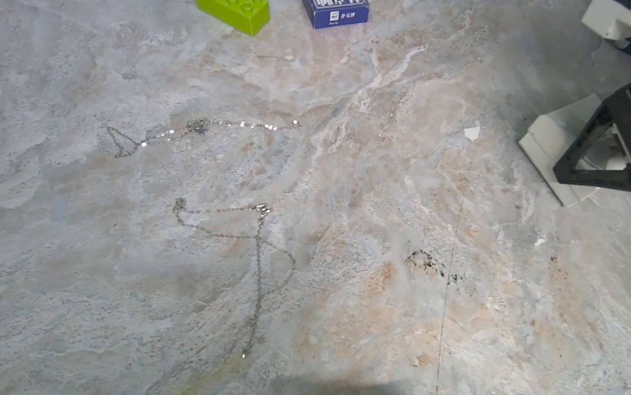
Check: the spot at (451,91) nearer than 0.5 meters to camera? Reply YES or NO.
YES
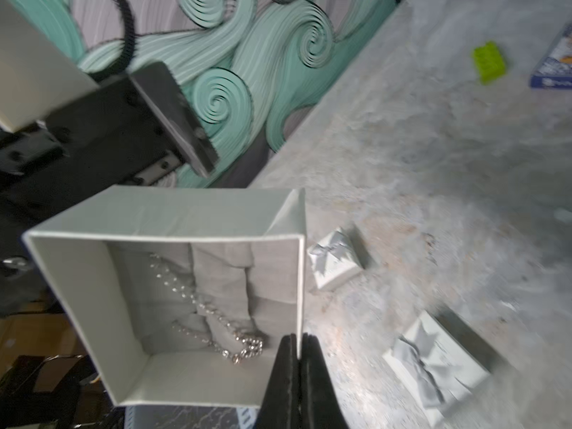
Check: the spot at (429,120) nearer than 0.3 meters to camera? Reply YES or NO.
NO
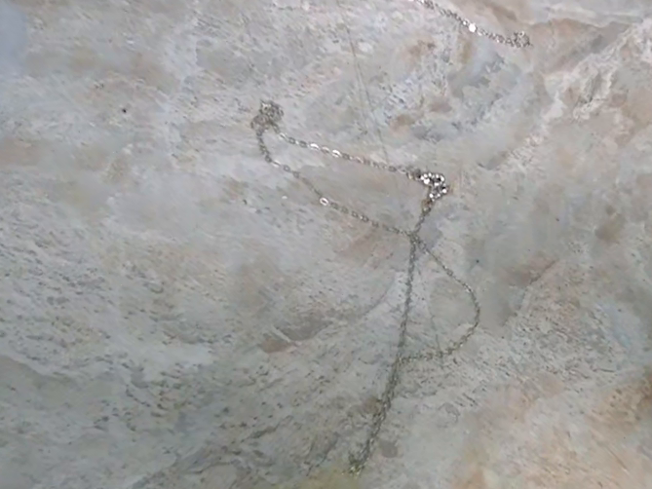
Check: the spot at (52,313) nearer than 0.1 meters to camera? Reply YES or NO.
NO
